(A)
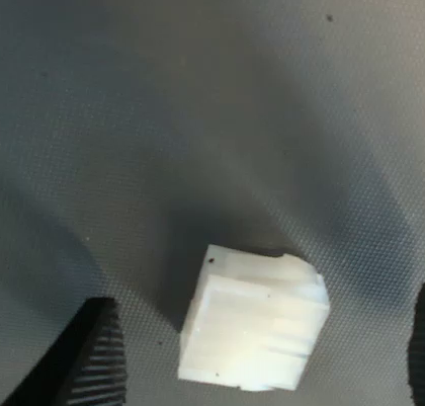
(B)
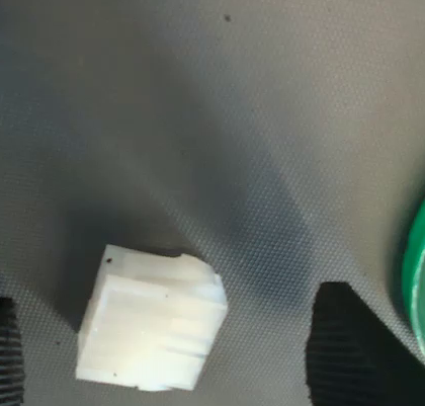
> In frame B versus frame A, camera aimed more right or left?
right
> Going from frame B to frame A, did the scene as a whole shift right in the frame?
yes
